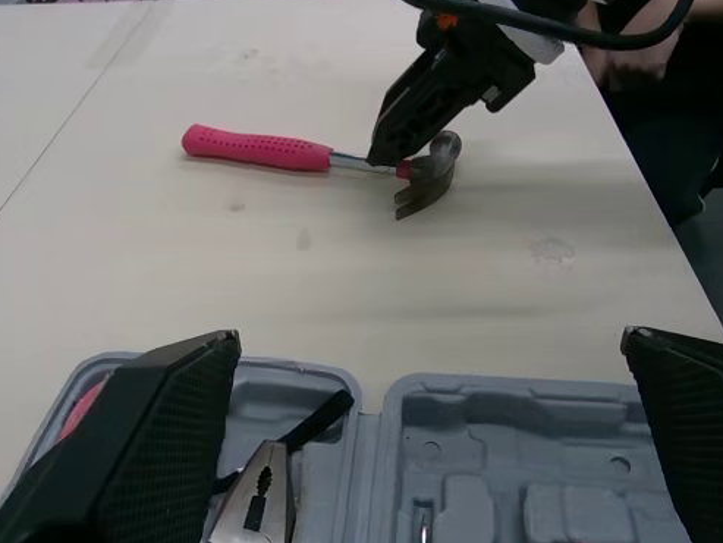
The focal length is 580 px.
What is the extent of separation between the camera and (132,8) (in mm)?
613

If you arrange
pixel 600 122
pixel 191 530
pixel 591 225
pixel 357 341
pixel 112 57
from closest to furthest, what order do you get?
pixel 191 530 < pixel 357 341 < pixel 591 225 < pixel 600 122 < pixel 112 57

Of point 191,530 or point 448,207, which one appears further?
point 448,207

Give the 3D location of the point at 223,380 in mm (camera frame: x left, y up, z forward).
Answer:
(23, -18, 97)

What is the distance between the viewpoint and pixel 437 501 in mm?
198

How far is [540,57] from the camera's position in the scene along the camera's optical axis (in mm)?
255

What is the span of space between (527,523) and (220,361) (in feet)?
0.453

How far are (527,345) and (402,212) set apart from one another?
0.113m

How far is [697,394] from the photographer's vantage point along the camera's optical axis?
2.99 inches

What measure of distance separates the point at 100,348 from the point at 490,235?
0.693ft

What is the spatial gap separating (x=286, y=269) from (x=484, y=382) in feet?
0.443

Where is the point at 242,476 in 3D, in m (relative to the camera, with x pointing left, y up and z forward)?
(0.042, -0.072, 0.201)

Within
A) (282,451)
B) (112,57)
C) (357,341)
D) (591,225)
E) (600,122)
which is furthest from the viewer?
(112,57)

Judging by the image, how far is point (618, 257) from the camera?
0.300 m

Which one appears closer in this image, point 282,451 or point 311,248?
point 282,451

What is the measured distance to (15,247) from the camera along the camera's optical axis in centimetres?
35.3

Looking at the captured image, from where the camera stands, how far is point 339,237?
1.070 feet

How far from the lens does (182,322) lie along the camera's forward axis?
0.965ft

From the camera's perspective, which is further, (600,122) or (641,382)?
(600,122)

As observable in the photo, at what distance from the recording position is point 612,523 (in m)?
0.181

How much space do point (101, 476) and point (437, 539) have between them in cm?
15.0

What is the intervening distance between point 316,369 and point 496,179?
0.183m

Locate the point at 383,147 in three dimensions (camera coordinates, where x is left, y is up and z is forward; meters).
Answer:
(-0.013, 0.071, 0.334)
